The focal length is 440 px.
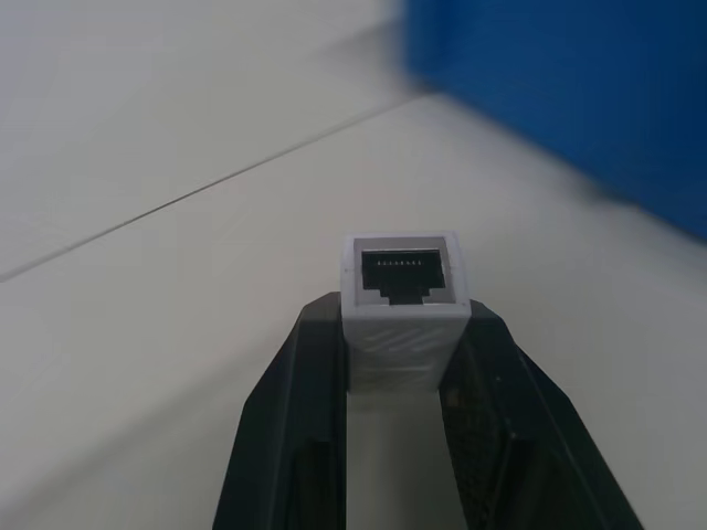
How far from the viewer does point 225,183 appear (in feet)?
0.520

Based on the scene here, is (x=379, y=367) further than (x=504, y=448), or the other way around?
(x=379, y=367)

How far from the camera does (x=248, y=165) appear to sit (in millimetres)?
165

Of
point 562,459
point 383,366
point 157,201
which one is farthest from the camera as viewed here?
point 157,201

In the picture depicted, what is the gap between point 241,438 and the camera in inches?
2.37

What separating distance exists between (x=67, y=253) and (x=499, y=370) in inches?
5.40

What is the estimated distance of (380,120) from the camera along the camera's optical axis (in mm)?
179

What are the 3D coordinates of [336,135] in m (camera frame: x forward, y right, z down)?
(0.174, -0.007, -0.052)

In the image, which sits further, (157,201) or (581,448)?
(157,201)

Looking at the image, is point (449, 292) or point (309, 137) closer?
point (449, 292)

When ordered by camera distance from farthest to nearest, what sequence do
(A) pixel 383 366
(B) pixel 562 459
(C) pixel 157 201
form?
1. (C) pixel 157 201
2. (A) pixel 383 366
3. (B) pixel 562 459

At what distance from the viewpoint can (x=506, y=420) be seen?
0.197 ft

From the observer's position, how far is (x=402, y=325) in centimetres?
7.3

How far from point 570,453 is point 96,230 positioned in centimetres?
14.9

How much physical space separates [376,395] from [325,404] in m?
0.028

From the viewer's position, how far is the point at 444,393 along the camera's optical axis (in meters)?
0.083

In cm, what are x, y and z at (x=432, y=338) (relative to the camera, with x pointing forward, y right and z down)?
(7.5, 1.4, 1.3)

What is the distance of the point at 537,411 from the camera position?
62mm

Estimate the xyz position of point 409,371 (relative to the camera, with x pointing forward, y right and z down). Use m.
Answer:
(0.083, 0.011, 0.020)

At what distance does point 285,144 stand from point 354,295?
0.115 meters

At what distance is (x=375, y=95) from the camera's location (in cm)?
18.9

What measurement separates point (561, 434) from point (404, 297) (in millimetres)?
30
